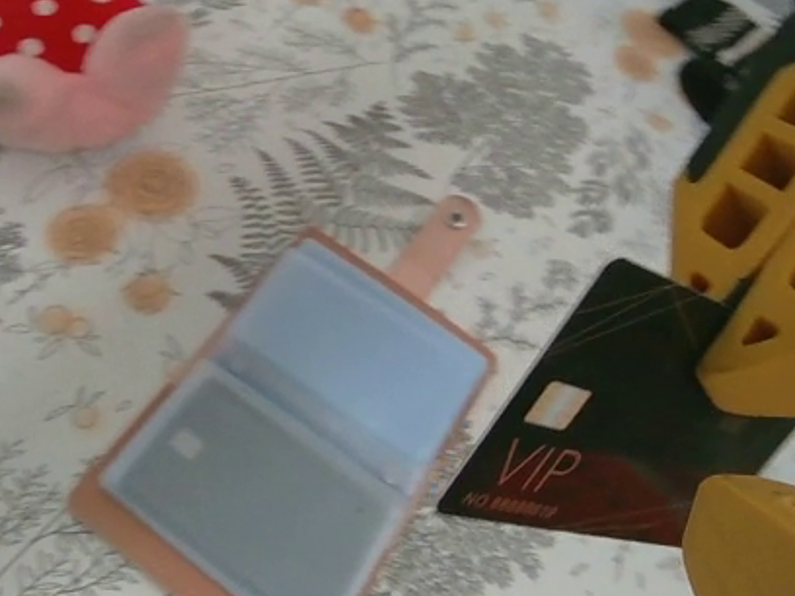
Q: Which side should the grey credit card at pixel column 248, row 497 be moved toward, right or left in this photo, to come in line with the gripper?
A: Right
Q: What is the depth of the grey credit card at pixel column 248, row 497 relative to the black VIP credit card at pixel column 618, row 429, as seen from the camera: closer or farther?
A: Farther
Q: With the gripper fixed, is moving the black VIP credit card at pixel column 618, row 429 to the right what it would take to align them? Return a boolean.
A: False
Q: In this image, would the card holder at pixel column 297, row 448 be right or left of the black VIP credit card at pixel column 618, row 429?
A: Left
Q: To be at the card holder at pixel column 297, row 448, must the black VIP credit card at pixel column 618, row 429 go farther from the camera or closer to it?
A: Farther
